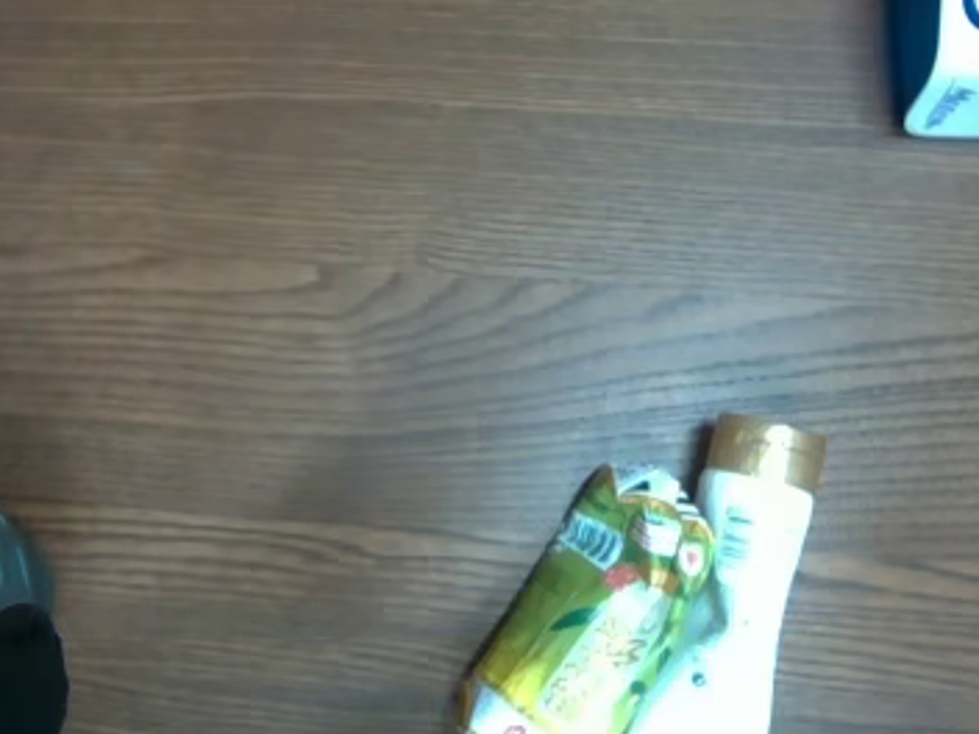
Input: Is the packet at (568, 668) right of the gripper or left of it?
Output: right
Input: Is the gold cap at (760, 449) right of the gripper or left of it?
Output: right
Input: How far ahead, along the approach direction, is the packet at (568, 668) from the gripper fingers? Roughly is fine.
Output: 19 cm
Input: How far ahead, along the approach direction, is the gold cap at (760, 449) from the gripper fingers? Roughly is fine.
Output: 25 cm
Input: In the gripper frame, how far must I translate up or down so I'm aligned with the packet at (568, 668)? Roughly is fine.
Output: down: 20 cm
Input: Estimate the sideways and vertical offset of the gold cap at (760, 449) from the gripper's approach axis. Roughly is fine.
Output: right: 10 cm, down: 13 cm
